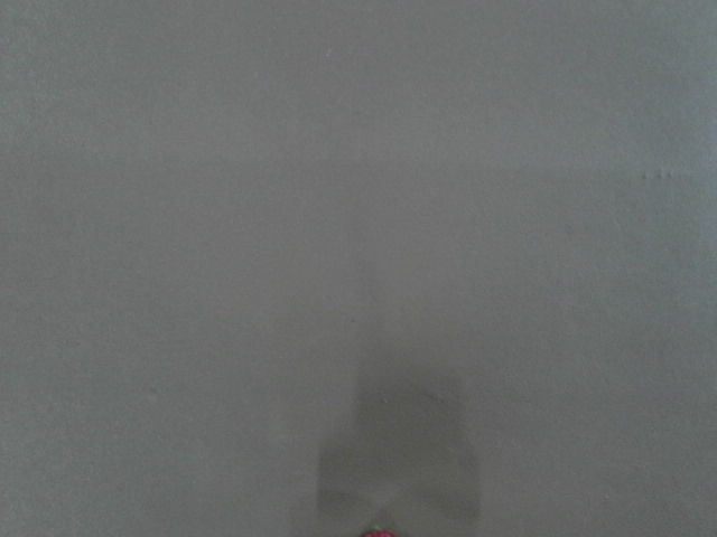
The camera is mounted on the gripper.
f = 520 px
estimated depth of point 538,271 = 175 mm.
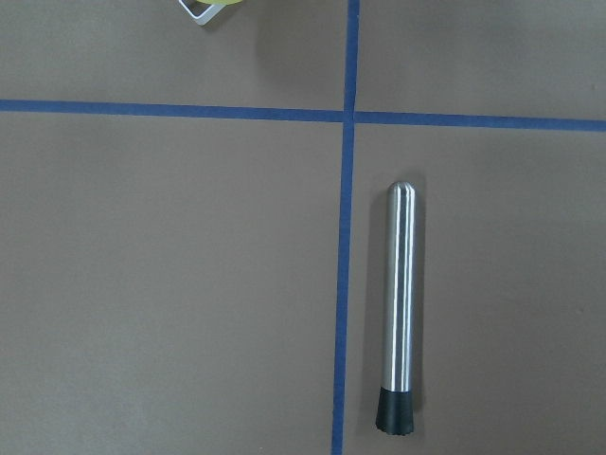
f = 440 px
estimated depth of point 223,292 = 384 mm.
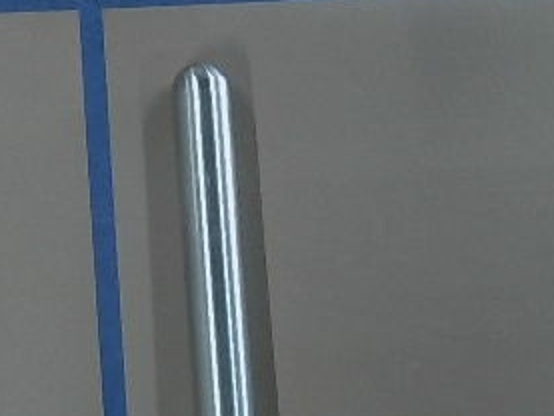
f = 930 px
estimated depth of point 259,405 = 394 mm.
